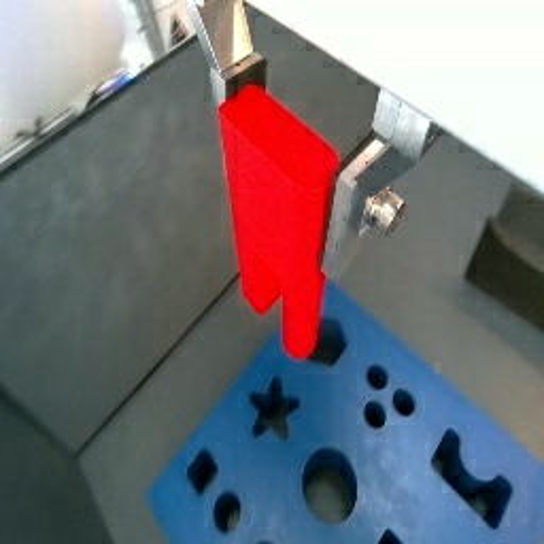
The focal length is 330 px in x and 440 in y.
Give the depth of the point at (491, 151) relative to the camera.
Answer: It's 66 mm away.
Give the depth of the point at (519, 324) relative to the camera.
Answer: It's 355 mm away.
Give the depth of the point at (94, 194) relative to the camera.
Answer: It's 358 mm away.
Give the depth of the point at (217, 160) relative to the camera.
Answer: It's 420 mm away.
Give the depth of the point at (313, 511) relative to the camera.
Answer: It's 293 mm away.
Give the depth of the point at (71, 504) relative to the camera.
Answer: It's 300 mm away.
